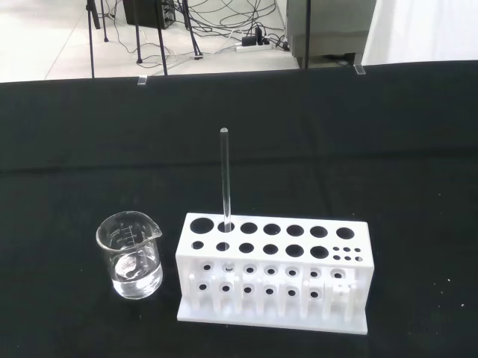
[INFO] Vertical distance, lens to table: 50 centimeters
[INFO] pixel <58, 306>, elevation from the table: 0 centimeters
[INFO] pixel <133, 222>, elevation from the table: 8 centimeters
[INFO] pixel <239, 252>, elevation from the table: 9 centimeters
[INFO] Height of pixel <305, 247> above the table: 9 centimeters
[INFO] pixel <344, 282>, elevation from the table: 6 centimeters
